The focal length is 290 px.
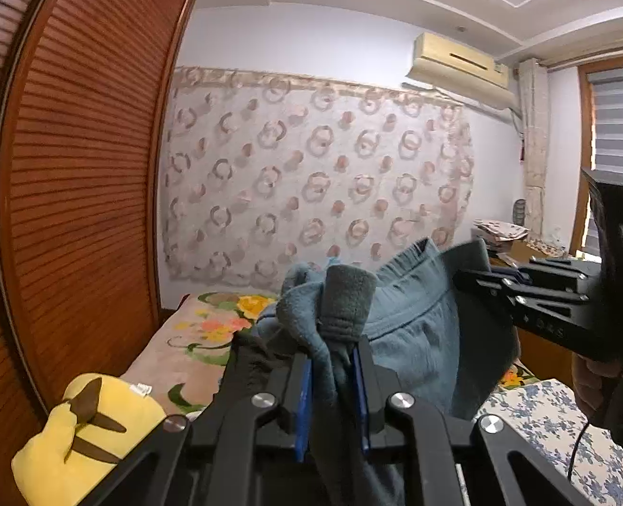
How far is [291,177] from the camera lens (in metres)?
1.946

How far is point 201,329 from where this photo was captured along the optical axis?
1013 millimetres

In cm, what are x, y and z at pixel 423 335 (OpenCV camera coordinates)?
(7.4, 5.5, 17.7)

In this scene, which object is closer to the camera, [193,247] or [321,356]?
[321,356]

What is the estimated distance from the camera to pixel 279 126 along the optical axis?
1854mm

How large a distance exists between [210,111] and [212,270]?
3.725 ft

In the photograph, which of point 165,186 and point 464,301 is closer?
point 464,301

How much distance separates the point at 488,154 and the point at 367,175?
1.080 metres

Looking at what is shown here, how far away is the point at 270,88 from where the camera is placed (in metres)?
1.786

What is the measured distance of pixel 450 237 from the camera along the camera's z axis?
2.060m

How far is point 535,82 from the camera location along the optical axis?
4.813 feet

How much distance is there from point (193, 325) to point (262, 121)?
1.421 metres

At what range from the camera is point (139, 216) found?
91.1 cm

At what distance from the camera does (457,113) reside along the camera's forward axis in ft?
6.138

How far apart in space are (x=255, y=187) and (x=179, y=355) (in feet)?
4.481

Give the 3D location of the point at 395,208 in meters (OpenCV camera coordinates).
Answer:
(0.603, -0.326, 2.035)

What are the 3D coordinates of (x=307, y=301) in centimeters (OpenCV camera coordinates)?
(-0.2, 1.9, 11.5)

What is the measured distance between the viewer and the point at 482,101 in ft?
6.016

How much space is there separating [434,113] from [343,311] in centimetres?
224.5

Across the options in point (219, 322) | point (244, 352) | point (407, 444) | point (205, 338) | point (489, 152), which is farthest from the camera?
point (489, 152)

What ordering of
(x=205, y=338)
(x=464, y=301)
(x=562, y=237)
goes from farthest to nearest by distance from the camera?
(x=562, y=237), (x=205, y=338), (x=464, y=301)

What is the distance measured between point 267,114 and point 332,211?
826mm
